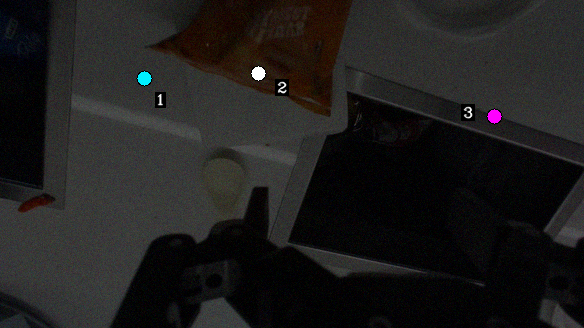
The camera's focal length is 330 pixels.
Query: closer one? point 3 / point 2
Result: Point 2
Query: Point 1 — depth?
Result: 0.259 meters
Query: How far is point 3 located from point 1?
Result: 0.292 meters
